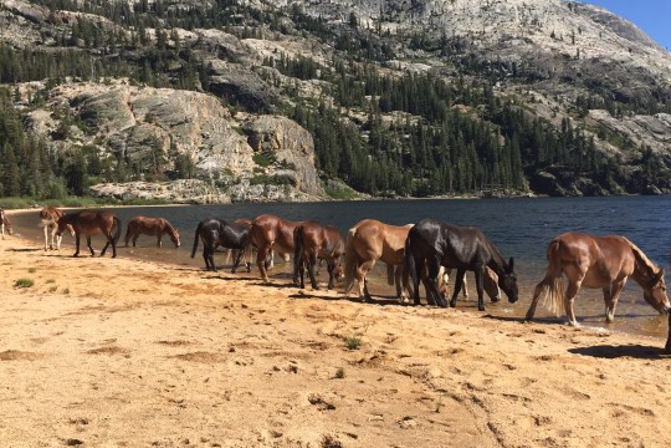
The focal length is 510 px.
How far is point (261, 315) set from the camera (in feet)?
45.4

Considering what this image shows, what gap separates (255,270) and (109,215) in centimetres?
999

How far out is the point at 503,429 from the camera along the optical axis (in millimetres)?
6121

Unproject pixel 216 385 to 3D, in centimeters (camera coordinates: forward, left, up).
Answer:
(789, 175, -240)

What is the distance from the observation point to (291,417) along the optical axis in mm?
6599

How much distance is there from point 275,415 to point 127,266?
2072cm

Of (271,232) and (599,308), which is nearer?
(599,308)

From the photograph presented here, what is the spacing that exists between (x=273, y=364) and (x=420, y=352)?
2.86 meters

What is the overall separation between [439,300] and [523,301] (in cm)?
367

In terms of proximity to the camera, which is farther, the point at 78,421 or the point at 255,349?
the point at 255,349

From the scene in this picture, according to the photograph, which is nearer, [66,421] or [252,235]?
[66,421]

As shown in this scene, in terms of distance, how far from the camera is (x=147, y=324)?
39.8 ft

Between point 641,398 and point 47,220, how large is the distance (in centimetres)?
3554

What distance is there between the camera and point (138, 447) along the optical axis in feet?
18.8

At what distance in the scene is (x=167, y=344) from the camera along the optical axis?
10.3 meters

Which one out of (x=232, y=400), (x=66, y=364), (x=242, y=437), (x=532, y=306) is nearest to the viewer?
(x=242, y=437)

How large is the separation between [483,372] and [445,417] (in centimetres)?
214

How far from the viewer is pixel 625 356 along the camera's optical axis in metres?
9.87

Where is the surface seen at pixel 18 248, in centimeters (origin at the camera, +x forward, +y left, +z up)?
(3381, 1985, -147)

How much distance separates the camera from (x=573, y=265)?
1346 cm

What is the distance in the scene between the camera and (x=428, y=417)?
6622mm

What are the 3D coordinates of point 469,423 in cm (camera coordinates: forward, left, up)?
(639, -169, -251)

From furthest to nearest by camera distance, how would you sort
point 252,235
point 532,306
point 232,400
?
point 252,235
point 532,306
point 232,400
